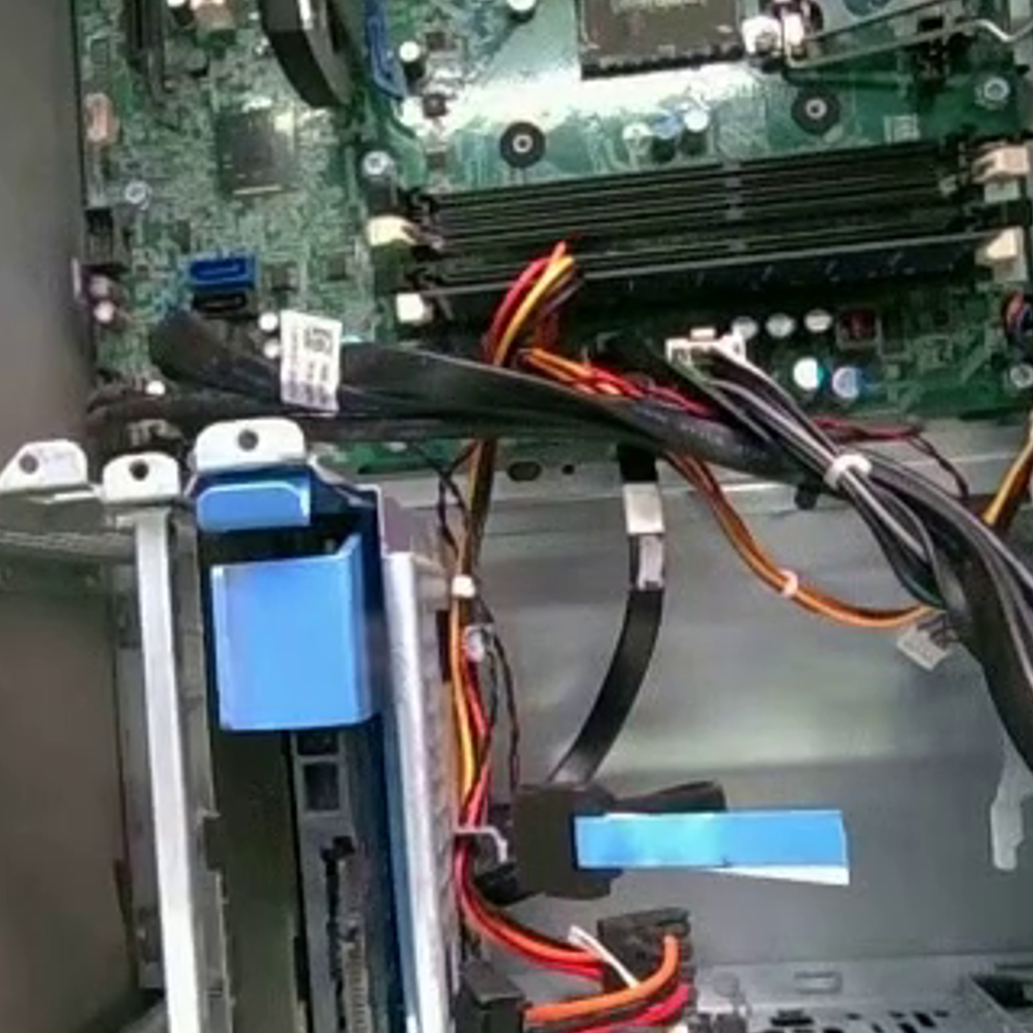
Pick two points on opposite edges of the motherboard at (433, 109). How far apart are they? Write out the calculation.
Real size ≈ 24.4 cm
Opposite edges: (82, 109), (1024, 109)
Apparent size = 1024 - 82 = 942 px
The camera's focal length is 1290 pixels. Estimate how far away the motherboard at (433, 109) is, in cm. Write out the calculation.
Distance = focal length · real size / apparent size = 1290 · 24.4 / 942 = 33.4 cm
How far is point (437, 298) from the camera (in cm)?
31.2
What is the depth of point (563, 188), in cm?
32.8
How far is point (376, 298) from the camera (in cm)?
33.9
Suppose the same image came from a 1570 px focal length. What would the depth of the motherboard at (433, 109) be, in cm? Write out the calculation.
Distance = focal length · real size / apparent size = 1570 · 24.4 / 942 = 40.7 cm
